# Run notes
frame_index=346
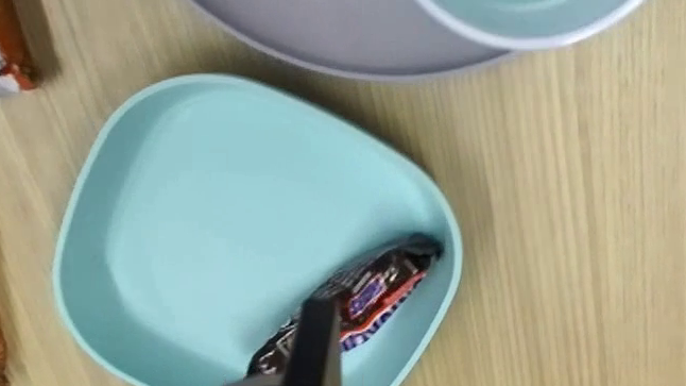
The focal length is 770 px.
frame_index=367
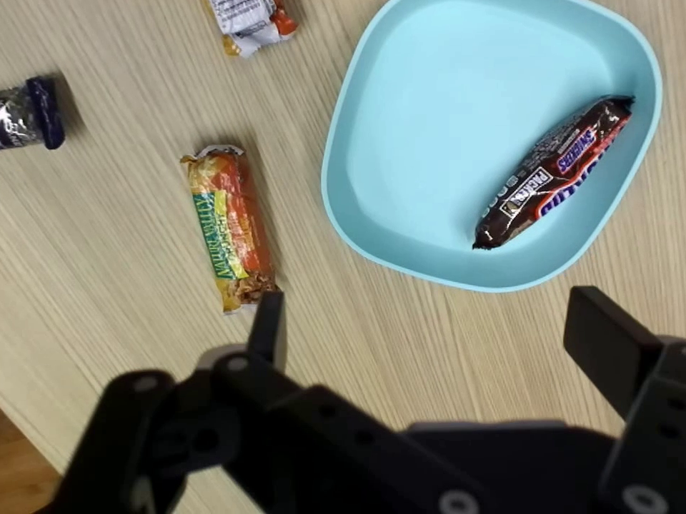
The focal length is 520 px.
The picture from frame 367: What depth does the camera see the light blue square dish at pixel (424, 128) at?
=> As far as I can tell, the light blue square dish at pixel (424, 128) is 341 mm from the camera.
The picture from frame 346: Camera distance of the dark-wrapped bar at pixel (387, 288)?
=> The distance from the camera to the dark-wrapped bar at pixel (387, 288) is 382 mm.
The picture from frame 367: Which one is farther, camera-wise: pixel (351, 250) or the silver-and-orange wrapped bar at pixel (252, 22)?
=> For pixel (351, 250) versus the silver-and-orange wrapped bar at pixel (252, 22), the deeper object is pixel (351, 250).
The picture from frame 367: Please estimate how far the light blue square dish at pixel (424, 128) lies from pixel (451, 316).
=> Measured point to point, the light blue square dish at pixel (424, 128) and pixel (451, 316) are 152 mm apart.
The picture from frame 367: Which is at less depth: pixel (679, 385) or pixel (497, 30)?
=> Measured from the camera, the closer of pixel (679, 385) and pixel (497, 30) is pixel (679, 385).
